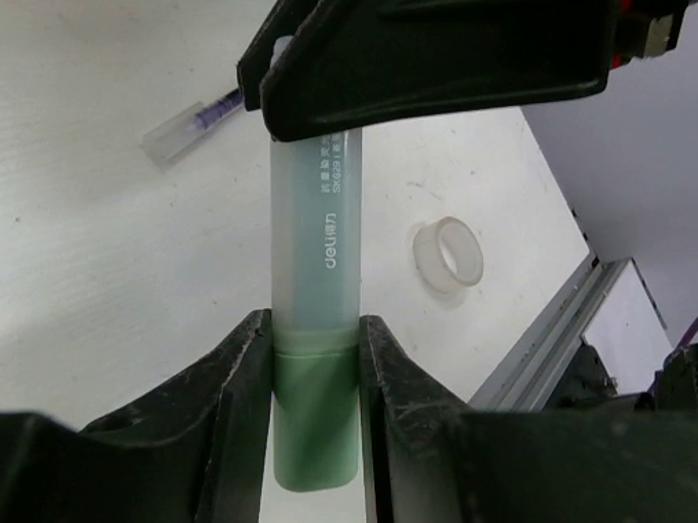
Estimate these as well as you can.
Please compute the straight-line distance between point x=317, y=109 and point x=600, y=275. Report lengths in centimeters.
55.9
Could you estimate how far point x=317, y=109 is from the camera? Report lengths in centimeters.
12.4
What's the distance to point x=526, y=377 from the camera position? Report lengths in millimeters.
412
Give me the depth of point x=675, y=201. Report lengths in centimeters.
57.7
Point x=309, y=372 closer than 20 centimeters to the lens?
yes
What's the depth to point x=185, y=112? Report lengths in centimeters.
27.0
